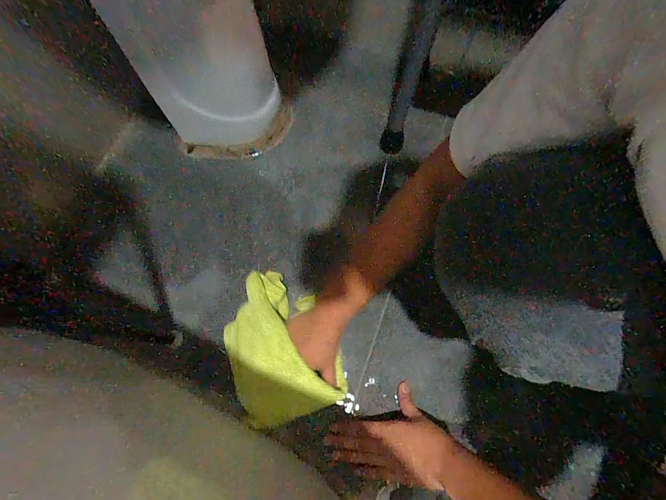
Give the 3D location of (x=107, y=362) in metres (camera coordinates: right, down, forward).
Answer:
(-0.296, 0.147, 0.420)

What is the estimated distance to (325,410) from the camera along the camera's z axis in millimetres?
437

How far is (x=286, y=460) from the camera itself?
0.38m

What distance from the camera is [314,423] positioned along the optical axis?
1.385 feet

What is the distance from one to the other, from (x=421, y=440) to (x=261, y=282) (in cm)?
29.7

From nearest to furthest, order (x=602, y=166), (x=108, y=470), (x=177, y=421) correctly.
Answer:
(x=602, y=166)
(x=108, y=470)
(x=177, y=421)

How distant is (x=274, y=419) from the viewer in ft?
1.39

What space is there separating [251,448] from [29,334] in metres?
0.30

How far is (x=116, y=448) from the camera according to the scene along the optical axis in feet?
1.18

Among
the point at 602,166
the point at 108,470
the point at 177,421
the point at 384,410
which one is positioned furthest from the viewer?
the point at 384,410

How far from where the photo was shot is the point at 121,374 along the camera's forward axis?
0.42 meters

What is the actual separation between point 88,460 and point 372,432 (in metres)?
0.32

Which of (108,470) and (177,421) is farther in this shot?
(177,421)

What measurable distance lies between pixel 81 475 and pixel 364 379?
1.112 feet

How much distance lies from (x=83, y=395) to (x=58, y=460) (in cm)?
7.1

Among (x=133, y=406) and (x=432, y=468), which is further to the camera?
(x=133, y=406)

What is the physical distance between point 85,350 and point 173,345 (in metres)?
0.10

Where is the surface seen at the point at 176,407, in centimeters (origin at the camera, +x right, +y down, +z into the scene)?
(-20.4, 20.5, 41.6)

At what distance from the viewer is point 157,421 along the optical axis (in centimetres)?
39.7

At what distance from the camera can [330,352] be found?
1.353ft

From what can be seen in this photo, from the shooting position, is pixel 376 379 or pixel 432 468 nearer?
pixel 432 468

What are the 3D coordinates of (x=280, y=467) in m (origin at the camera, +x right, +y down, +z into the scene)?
(-0.061, 0.253, 0.371)

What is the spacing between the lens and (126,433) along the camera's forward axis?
0.38 meters
